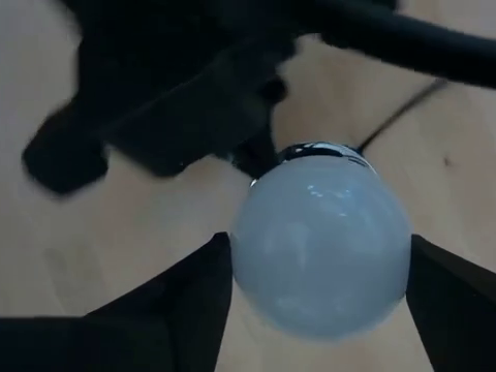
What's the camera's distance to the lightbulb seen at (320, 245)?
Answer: 9.7 cm
